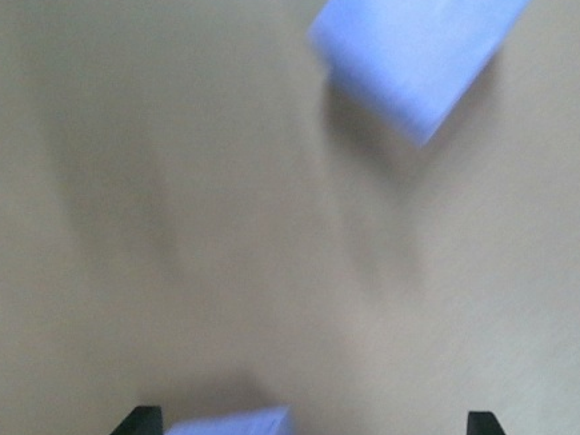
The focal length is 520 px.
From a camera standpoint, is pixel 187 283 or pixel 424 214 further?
pixel 187 283

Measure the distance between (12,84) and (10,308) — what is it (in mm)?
114

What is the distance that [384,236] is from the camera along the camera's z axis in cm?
24.4

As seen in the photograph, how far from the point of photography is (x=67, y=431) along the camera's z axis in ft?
0.908

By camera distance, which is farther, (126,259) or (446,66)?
(126,259)

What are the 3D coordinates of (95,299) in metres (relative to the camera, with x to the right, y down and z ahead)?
(-0.098, 0.042, 0.272)

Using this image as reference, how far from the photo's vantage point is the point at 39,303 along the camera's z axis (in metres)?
0.278

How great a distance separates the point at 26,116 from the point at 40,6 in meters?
0.055

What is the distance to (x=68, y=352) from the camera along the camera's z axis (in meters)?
0.276

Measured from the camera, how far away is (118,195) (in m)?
0.269

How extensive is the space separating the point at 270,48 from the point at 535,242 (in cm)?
15.6

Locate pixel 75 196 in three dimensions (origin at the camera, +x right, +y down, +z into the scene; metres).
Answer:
(-0.107, -0.010, 0.273)

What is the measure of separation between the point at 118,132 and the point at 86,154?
2.0cm

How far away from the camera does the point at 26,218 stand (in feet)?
0.914

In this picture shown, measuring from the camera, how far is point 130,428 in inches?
5.36

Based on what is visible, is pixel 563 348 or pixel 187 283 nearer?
pixel 563 348

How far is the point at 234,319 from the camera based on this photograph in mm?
259

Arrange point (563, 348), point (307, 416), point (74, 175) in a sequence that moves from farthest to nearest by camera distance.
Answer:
point (74, 175) > point (307, 416) > point (563, 348)

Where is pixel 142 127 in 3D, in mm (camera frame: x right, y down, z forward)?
(-72, -44, 266)

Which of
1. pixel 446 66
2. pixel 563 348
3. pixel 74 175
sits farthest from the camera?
pixel 74 175

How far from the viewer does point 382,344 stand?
0.245 m

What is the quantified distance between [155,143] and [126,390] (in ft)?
0.414

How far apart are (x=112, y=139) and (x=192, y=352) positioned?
11.4 centimetres
